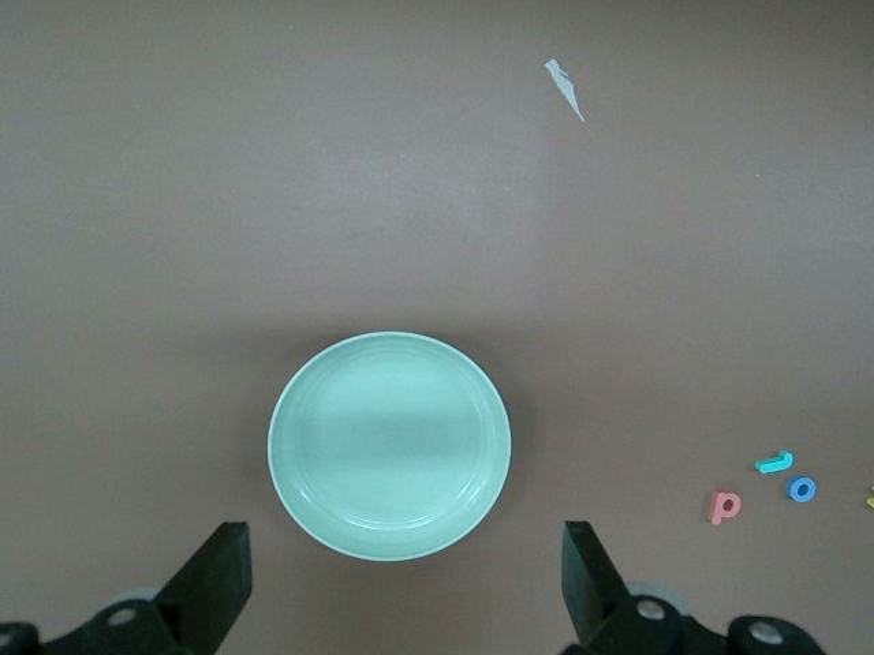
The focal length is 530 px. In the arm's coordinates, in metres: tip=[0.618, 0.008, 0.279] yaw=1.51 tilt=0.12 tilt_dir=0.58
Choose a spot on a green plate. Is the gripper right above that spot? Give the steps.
Green plate: at (389, 440)
Spot straight below the gripper: (404, 349)
Gap right in the picture ≈ -0.016 m
Gap up in the picture ≈ -0.080 m
Picture right, in the arm's axes = (cos(yaw), sin(yaw)) = (cos(1.51), sin(1.51)) = (0.061, 0.998)
Picture up, in the arm's axes = (-sin(yaw), cos(yaw)) = (-0.998, 0.061)
Move = gap right × picture right + gap up × picture up = -0.016 × (0.061, 0.998) + (-0.080) × (-0.998, 0.061) = (0.079, -0.021) m
Goal = tip + move = (0.618, 0.008) + (0.079, -0.021) = (0.697, -0.013) m
Distance to move = √(0.079² + (-0.021)²) = 0.082 m
Lined up (within 0.02 m)? 0.082 ≥ 0.02, so no
